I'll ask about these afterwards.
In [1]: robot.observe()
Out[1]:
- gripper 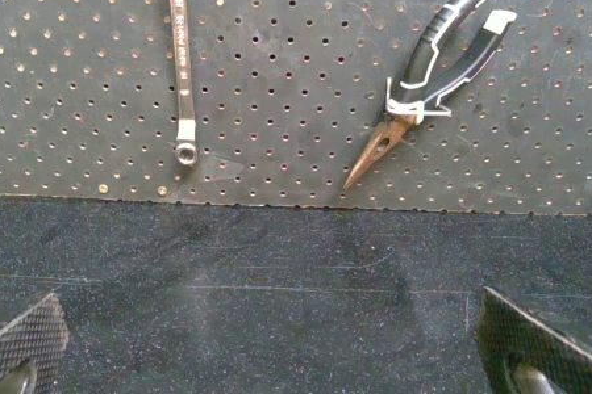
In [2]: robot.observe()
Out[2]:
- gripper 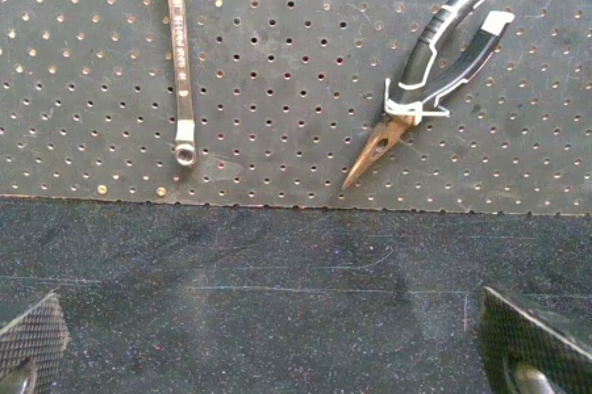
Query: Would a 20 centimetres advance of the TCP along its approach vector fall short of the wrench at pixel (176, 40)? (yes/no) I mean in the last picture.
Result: Yes.
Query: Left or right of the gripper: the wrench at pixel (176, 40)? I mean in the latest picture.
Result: left
